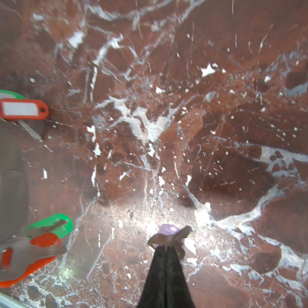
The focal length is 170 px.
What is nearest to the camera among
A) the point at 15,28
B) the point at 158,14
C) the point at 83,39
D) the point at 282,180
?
the point at 282,180

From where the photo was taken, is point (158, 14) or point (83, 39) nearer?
point (158, 14)

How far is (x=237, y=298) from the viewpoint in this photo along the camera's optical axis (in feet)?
0.524

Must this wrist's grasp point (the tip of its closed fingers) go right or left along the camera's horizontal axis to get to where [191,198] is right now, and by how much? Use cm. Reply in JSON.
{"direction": "right", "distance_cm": 3.4}

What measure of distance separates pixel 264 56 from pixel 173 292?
17.7 centimetres

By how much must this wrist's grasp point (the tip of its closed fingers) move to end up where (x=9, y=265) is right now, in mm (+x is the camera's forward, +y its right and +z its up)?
(28, -101, -19)

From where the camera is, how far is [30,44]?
23.1 cm

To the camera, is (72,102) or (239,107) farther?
(72,102)

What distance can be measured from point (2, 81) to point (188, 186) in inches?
11.07

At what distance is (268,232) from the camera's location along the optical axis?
0.150m

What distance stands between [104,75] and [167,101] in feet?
0.264

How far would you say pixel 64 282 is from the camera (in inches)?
8.93

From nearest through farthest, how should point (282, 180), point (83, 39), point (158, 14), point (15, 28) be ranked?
point (282, 180), point (158, 14), point (83, 39), point (15, 28)

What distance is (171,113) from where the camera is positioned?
175 mm

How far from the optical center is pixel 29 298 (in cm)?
24.8

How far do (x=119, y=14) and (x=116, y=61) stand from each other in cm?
4.5

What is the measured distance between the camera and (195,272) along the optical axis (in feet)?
0.563

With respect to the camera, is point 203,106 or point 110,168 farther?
point 110,168

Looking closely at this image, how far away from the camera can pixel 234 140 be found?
157 millimetres

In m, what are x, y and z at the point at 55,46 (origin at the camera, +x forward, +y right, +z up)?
(0.218, -0.119, 0.123)

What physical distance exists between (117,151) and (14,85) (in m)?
0.173

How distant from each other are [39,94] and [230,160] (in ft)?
0.788

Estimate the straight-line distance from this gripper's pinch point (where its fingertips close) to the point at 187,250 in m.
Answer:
0.095

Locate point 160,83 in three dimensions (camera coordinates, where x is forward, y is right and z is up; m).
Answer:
(0.178, 0.007, 0.068)

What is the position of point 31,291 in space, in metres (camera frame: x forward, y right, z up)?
(0.246, -0.168, -0.177)

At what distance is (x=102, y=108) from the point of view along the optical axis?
20.0 centimetres

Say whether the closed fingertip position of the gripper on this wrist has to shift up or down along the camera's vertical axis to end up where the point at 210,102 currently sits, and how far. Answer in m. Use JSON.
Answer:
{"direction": "up", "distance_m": 0.097}
